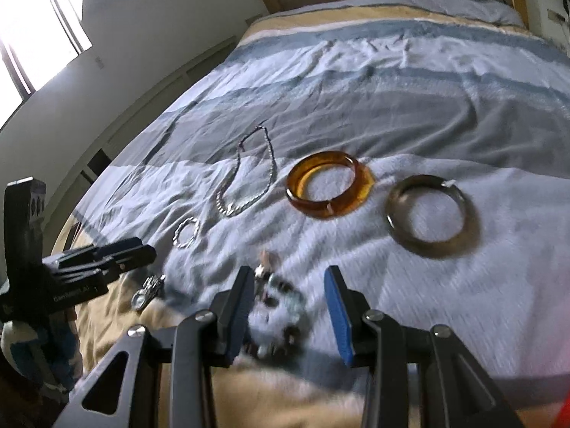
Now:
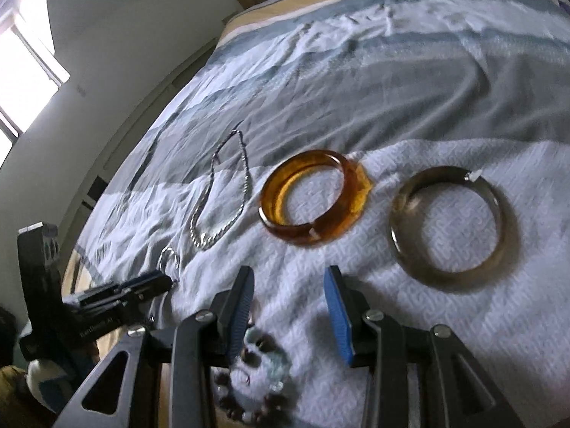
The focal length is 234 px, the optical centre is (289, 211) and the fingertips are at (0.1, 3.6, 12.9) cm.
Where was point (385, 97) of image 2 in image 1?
[391, 120]
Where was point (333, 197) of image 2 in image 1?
[344, 187]
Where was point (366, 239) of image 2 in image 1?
[368, 217]
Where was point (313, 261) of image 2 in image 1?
[327, 228]
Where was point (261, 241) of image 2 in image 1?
[284, 212]
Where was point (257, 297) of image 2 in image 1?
[278, 253]
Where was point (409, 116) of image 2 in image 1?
[408, 137]
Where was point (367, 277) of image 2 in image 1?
[367, 242]
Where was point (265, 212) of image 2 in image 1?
[290, 190]
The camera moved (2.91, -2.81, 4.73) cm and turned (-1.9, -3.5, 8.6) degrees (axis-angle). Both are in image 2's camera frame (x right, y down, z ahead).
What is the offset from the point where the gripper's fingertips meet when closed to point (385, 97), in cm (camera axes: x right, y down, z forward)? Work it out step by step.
Same point in image 1: (391, 120)
Lens distortion: too large to triangulate
Depth by eye ≈ 18.4 cm
Right of the camera ≈ 8.8 cm
Down from the camera ≈ -10.5 cm
From the fingertips = (right, down, depth) − fingertips = (8.8, -10.5, 18.4) − (0.1, 3.6, 12.9) = (8.7, -14.1, 5.5) cm
Would closing now pinch that exact spot? no
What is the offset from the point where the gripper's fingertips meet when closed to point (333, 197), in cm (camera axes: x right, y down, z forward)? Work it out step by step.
Same point in image 1: (344, 187)
Lens distortion: small
Without the rotation = (344, 187) rotated by (1.9, 3.5, -8.6) degrees = (355, 169)
Disparity in y = 169 − 197 = -28 px
Pixels from centre = 169 − 211 = -42 px
Depth = (focal length × move down − pixels from centre × move ahead) / disparity = (234 × (-2.81) − (-42) × 4.73) / (-28) = (-657.54 − (-198.66)) / (-28) = -458.88 / (-28) = 16.4 cm
Right of the camera = (x − centre x) × depth / focal length = (333 − 289) × 16.4 / 234 = 3.1 cm
Down from the camera = (y − centre y) × depth / focal length = (197 − 211) × 16.4 / 234 = -1.0 cm
From the fingertips = (right, down, depth) − fingertips = (3.1, -1.0, 16.4) − (0.1, 3.6, 12.9) = (3.0, -4.6, 3.5) cm
Would closing now pinch that exact spot? no
